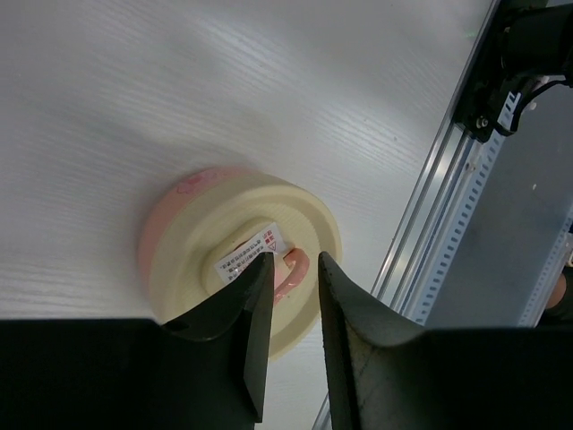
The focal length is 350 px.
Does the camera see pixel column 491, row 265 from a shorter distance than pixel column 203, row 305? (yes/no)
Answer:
no
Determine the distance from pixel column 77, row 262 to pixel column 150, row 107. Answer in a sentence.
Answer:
The segment joining pixel column 77, row 262 and pixel column 150, row 107 has a length of 9.8cm.
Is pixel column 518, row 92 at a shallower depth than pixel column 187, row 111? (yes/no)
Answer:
no
